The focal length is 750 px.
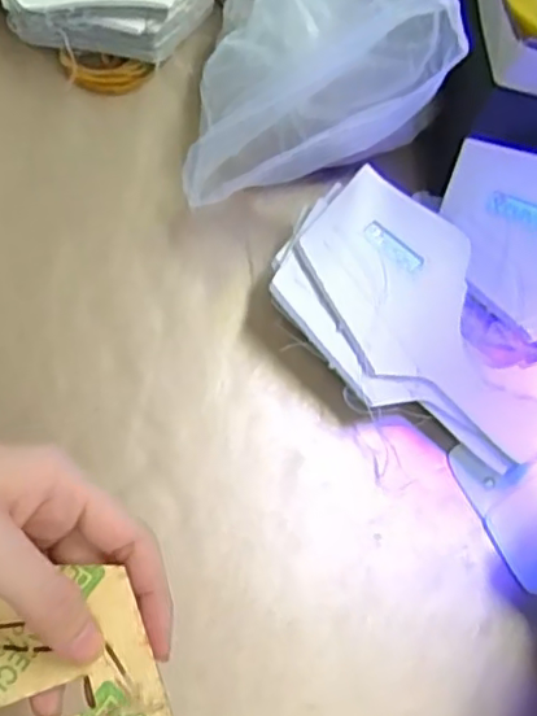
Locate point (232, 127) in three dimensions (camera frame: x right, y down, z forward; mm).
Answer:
(-18, -115, 391)

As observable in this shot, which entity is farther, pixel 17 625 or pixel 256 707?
pixel 256 707

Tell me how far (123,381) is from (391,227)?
0.165 metres

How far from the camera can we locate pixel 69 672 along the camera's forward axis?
241 millimetres

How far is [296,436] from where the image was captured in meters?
0.395

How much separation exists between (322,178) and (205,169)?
75 mm

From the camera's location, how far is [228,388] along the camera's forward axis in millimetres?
400

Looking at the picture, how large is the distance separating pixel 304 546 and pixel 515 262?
194mm

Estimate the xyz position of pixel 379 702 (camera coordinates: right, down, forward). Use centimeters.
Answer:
(5.3, 16.5, 34.8)

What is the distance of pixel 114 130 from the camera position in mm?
445

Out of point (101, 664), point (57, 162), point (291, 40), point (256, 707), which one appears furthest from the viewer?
point (57, 162)

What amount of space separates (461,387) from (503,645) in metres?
0.133

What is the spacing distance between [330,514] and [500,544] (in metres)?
0.091

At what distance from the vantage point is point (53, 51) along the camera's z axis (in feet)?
1.467

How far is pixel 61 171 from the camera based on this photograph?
0.433 m

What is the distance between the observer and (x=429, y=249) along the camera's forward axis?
1.345 ft

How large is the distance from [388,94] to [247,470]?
0.646 feet

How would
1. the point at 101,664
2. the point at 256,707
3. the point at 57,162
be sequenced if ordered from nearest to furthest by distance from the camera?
the point at 101,664 → the point at 256,707 → the point at 57,162

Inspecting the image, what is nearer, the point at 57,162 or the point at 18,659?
the point at 18,659

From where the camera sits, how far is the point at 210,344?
1.345 ft

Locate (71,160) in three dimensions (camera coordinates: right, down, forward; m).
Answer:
(-0.112, -0.111, 0.435)

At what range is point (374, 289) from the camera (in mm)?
405

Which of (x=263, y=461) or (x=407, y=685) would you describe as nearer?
(x=407, y=685)
